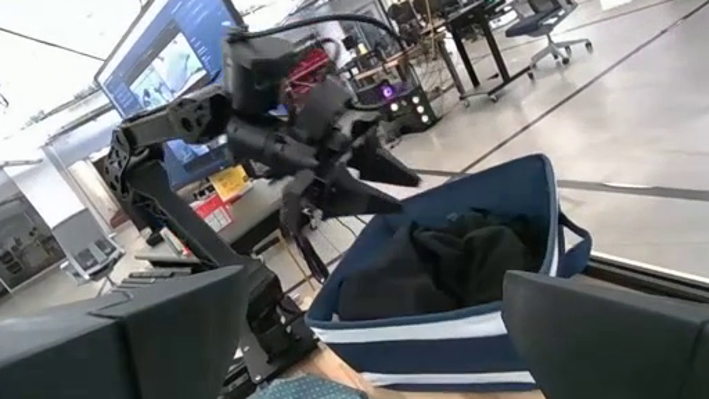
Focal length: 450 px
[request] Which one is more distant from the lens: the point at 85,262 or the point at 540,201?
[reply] point at 85,262
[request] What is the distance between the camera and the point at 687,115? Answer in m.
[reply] 2.71
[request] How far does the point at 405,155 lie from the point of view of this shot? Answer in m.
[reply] 4.66
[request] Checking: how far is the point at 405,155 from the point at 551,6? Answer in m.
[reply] 2.23
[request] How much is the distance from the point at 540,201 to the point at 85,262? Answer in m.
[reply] 4.73
